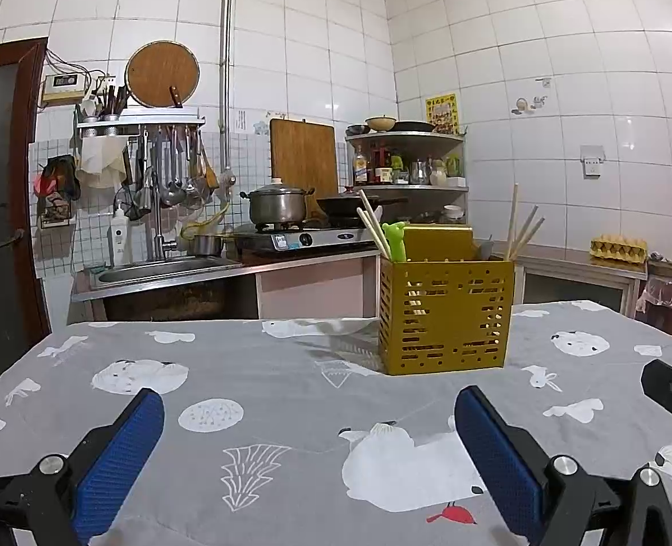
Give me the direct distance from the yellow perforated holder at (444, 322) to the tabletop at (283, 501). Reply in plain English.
The distance is about 10.1 inches.

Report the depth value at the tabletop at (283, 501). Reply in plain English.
It's 7.7 inches away.

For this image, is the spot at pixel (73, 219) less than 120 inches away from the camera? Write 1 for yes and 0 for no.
1

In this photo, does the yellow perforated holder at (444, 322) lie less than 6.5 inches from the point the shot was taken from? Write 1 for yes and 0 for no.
0

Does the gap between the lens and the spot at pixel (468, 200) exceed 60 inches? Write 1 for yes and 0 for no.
1

